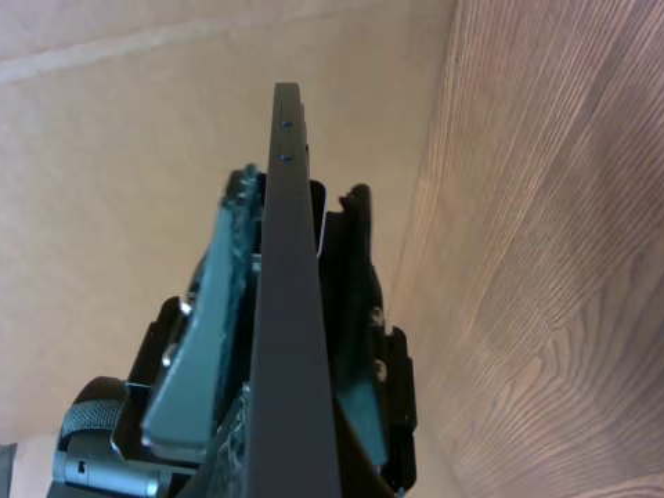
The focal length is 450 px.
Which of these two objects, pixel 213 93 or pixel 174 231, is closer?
pixel 213 93

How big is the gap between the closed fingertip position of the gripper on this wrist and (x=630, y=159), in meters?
0.303

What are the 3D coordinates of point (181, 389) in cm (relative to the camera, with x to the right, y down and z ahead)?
(-4.2, 3.9, 12.3)

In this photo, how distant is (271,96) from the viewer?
41.5cm

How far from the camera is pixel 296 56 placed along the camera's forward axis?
0.394 m

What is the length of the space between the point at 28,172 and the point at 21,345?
0.924 ft

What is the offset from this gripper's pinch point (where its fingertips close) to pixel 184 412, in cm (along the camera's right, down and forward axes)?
(-3.6, 1.3, 3.2)

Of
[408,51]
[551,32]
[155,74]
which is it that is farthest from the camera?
[408,51]

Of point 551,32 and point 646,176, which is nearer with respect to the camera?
point 646,176

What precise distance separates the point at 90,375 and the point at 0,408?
138 millimetres

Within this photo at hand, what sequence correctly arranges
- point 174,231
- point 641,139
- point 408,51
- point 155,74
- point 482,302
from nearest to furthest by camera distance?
point 641,139 < point 155,74 < point 408,51 < point 174,231 < point 482,302

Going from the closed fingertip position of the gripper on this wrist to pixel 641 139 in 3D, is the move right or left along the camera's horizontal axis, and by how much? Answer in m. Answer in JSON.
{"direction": "right", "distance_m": 0.199}

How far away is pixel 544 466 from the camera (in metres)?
0.530

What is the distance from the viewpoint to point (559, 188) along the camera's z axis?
0.368 m

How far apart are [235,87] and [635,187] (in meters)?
0.315

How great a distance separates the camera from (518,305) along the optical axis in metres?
0.474

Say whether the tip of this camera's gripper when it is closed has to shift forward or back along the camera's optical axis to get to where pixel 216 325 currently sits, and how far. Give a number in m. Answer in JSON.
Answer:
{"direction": "forward", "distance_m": 0.020}

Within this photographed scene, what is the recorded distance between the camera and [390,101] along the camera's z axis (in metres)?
0.474

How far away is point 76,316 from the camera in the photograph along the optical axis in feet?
1.762

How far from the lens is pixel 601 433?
418 mm

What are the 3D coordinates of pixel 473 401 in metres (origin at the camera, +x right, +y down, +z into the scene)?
(0.202, 0.219, 0.657)

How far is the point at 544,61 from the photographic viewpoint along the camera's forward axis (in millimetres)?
340

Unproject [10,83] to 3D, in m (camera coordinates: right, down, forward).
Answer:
(-0.239, -0.123, 0.315)

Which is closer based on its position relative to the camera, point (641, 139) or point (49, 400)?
point (641, 139)

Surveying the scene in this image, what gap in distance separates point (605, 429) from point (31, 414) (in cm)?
77.0

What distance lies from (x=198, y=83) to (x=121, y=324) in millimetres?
362
